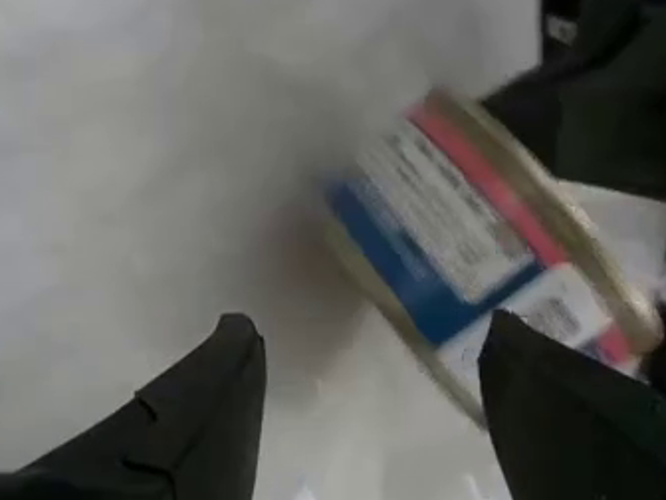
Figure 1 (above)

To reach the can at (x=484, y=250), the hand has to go right.
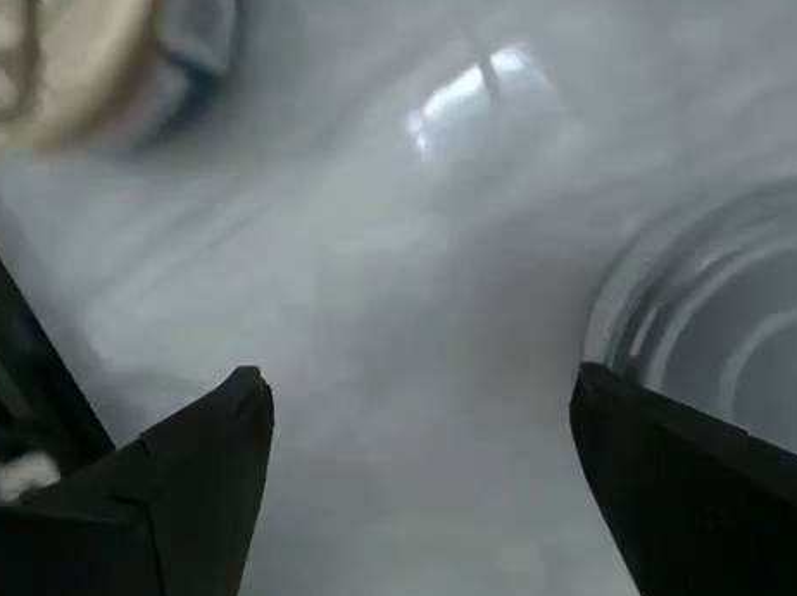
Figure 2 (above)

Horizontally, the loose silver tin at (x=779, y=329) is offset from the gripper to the right.
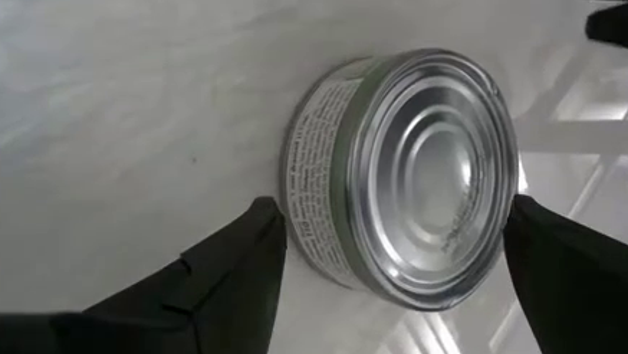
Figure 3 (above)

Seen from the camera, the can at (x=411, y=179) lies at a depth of 13 cm.
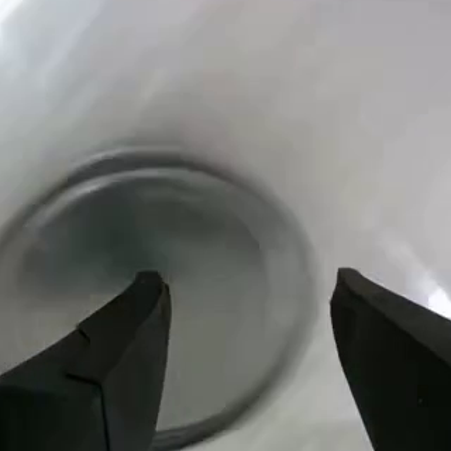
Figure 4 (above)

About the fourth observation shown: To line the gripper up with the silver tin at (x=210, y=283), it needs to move 1 cm to the left.
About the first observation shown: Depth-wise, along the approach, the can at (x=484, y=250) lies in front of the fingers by 3 cm.
